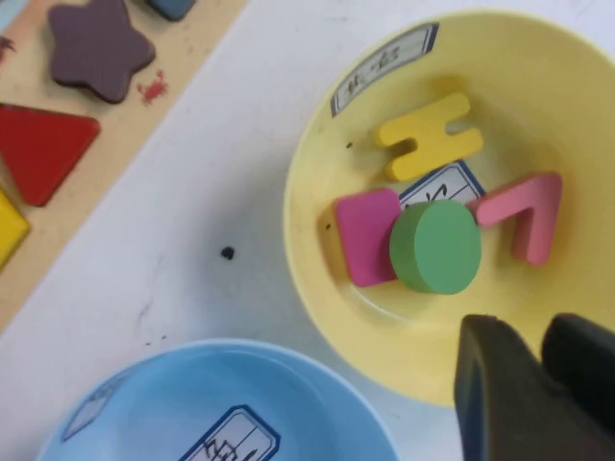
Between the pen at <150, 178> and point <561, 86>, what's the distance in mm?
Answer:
Not in this picture
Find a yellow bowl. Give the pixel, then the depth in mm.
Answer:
<316, 162>, 213 millimeters
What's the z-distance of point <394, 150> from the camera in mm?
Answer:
229 millimeters
